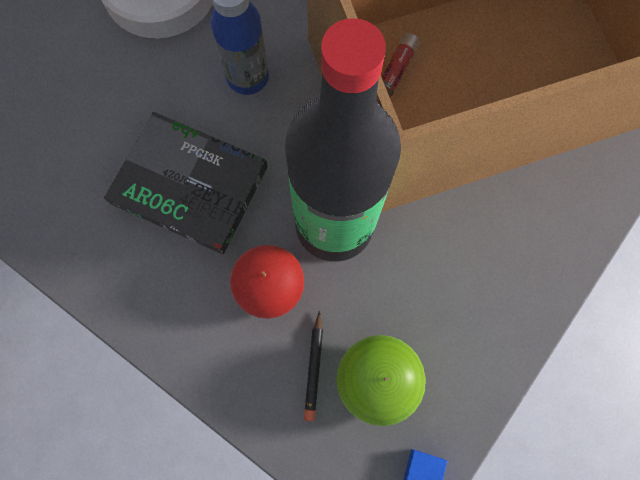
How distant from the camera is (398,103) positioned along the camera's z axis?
0.597 m

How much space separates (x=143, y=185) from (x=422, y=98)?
0.942 feet

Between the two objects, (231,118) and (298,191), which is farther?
(231,118)

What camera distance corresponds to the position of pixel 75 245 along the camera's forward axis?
0.562 metres

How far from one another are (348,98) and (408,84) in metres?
0.327

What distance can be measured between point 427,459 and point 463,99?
0.345 metres

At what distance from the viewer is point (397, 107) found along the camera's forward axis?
0.596 m

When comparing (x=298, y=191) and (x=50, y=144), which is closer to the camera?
(x=298, y=191)

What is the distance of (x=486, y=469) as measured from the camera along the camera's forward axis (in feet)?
3.551

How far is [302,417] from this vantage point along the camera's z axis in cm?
52.5

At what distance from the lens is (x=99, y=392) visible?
1112mm

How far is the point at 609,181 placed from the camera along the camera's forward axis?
58.1cm

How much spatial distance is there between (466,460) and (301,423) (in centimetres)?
14.7

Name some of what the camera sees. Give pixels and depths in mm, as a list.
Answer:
- bottle (342, 146): 342 mm
- box (187, 182): 556 mm

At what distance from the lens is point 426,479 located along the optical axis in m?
0.497

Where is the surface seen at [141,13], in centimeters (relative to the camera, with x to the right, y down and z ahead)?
(-17.6, -22.3, 58.4)

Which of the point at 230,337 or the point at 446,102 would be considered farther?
the point at 446,102

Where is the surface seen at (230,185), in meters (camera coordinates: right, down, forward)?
(-0.084, -0.051, 0.556)
